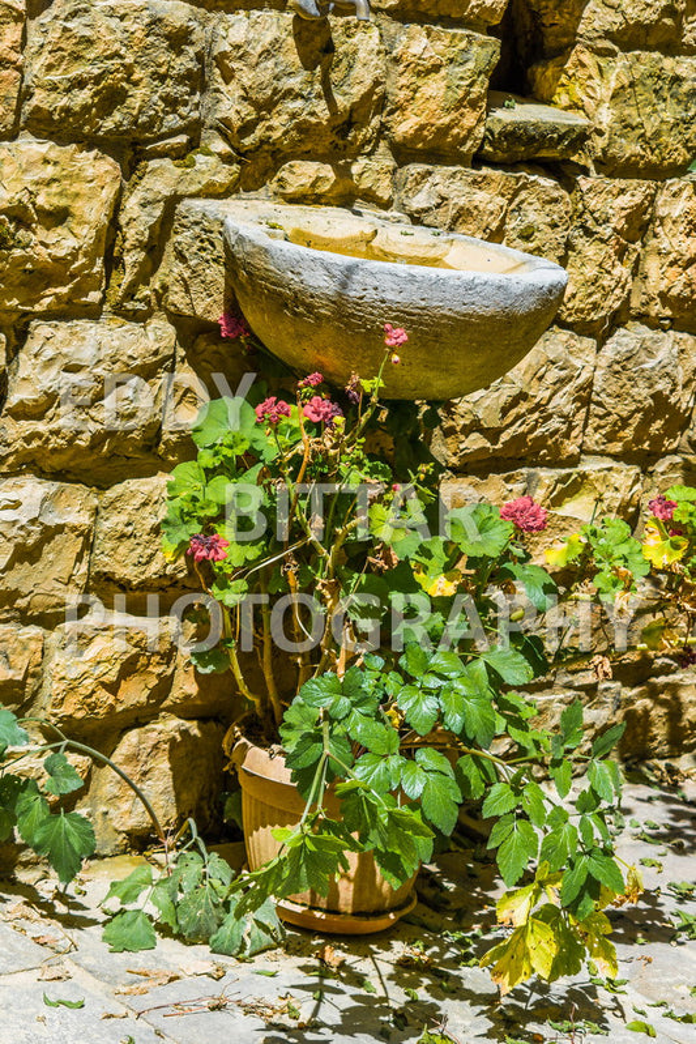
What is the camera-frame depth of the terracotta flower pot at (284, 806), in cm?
499.5
